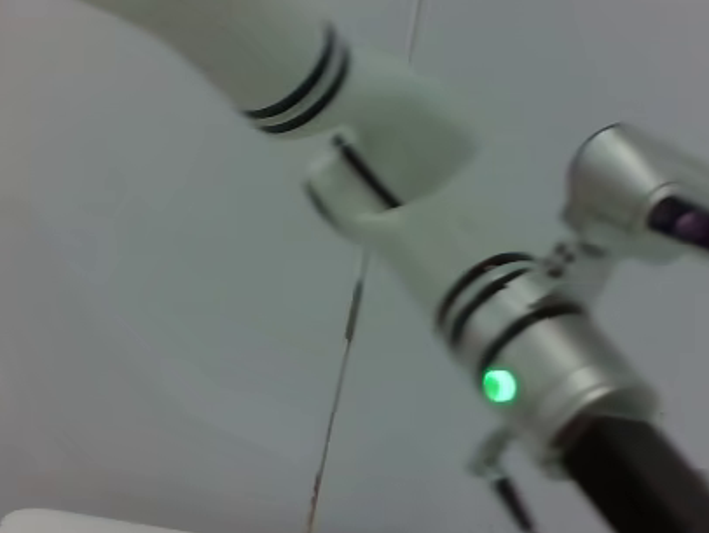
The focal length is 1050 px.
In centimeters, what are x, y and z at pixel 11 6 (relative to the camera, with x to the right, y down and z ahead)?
(-23.1, -17.5, 71.4)

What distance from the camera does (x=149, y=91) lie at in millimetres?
730

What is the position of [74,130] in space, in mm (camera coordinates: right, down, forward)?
(-193, -94, 728)

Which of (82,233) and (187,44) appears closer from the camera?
(187,44)

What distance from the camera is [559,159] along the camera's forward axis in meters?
0.768

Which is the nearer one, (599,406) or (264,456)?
(599,406)

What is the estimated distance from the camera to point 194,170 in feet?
2.428

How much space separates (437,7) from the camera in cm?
74.2

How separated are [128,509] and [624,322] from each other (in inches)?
15.31

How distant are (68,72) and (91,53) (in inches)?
0.80

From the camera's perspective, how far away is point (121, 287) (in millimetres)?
744

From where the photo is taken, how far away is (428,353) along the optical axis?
2.550ft

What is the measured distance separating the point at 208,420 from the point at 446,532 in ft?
0.652

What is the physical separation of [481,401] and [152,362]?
0.243 m

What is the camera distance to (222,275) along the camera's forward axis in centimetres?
75.2

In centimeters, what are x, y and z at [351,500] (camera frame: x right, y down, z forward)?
(-0.2, 17.4, 78.5)

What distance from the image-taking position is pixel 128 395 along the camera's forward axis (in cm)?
75.4

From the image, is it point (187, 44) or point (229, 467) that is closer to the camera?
point (187, 44)

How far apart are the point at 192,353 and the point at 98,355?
6.6cm

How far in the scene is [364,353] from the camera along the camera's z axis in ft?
2.532

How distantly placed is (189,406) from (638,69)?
1.325 feet
